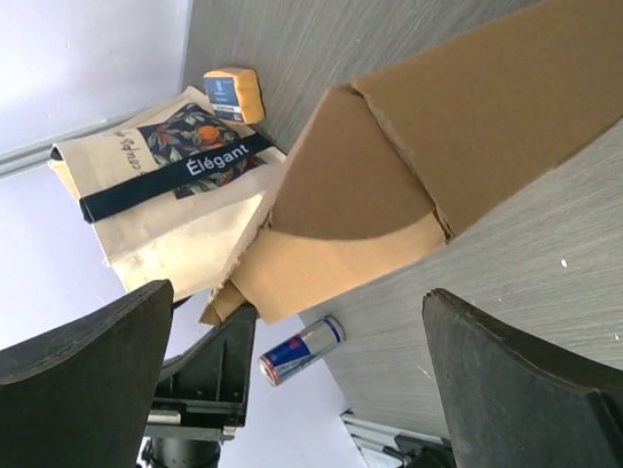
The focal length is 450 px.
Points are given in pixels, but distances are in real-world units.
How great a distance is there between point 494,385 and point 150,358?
92mm

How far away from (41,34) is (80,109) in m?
0.208

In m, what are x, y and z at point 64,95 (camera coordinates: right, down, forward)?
(-0.417, -0.233, 0.747)

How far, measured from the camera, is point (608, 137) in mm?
265

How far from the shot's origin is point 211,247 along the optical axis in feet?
1.974

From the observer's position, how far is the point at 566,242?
1.042ft

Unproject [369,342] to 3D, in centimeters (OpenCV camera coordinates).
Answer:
(8.3, 15.7, 64.8)

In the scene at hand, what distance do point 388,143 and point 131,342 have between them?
9.7 cm

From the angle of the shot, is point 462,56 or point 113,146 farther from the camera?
point 113,146

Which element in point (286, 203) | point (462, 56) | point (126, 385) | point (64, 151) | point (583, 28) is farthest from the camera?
point (64, 151)

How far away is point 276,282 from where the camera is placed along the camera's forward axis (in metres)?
0.290

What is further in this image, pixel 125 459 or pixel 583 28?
pixel 583 28

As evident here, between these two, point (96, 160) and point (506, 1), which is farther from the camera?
point (96, 160)

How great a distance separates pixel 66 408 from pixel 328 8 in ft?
1.369

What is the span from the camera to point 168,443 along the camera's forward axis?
0.355m

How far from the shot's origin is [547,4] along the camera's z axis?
0.645ft

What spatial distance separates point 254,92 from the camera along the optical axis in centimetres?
58.5

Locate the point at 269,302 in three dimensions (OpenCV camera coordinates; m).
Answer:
(-0.031, 0.050, 0.326)

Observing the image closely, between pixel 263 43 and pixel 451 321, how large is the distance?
0.493 metres

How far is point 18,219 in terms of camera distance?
31.32 inches

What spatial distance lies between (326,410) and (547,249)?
0.674 m

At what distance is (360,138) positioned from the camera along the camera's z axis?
14.6cm

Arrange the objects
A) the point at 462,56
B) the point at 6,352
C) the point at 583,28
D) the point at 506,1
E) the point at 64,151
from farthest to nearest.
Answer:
the point at 64,151 → the point at 506,1 → the point at 583,28 → the point at 462,56 → the point at 6,352
